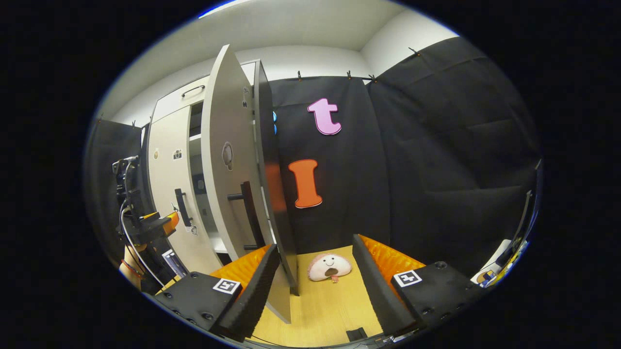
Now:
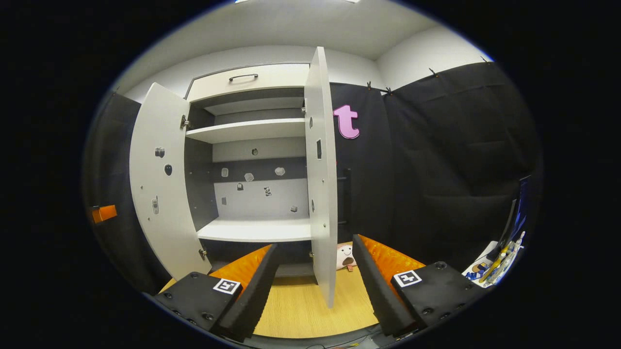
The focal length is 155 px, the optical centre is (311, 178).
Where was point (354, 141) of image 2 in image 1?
[336, 137]
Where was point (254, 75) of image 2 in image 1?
[201, 87]
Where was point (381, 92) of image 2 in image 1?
[364, 81]
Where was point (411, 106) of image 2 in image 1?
[398, 91]
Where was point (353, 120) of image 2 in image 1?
[333, 114]
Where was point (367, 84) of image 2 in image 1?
[347, 74]
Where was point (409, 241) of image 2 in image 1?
[412, 243]
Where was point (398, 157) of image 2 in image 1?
[390, 150]
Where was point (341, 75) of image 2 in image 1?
[321, 69]
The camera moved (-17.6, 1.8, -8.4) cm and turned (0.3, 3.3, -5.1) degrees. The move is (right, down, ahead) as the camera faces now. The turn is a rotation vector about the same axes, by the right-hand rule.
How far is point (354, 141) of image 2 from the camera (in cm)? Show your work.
Same point in image 1: (336, 137)
Lens distortion: too large to triangulate
Depth ≈ 104.6 cm
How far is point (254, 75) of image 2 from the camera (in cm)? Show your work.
Same point in image 1: (201, 87)
Lens distortion: too large to triangulate
Depth ≈ 42.2 cm
